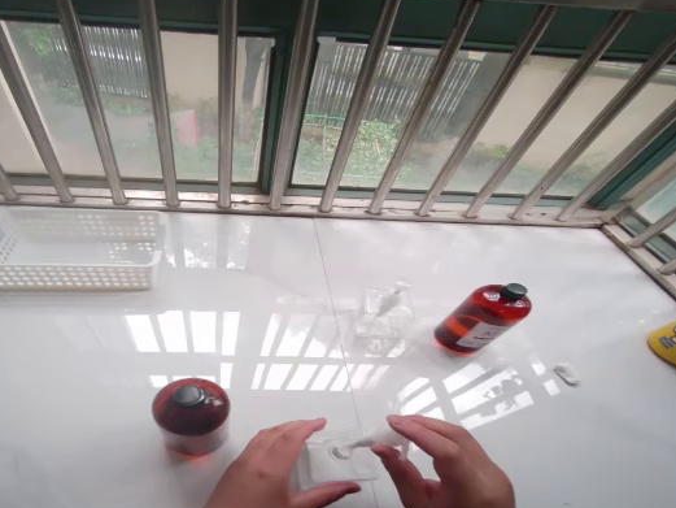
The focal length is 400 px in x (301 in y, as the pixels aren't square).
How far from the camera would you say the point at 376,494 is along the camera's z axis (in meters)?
0.391

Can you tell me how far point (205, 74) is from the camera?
273.70 inches

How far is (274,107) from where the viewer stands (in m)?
0.732

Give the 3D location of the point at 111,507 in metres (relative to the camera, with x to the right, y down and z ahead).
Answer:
(-0.222, 0.333, 0.306)

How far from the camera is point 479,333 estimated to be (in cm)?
55.6

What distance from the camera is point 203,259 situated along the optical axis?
89.8cm

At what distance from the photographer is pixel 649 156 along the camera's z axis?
91.4cm

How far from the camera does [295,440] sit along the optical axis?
34.3 cm

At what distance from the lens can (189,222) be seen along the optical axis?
2.594 feet

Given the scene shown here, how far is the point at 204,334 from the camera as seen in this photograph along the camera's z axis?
118.3 centimetres
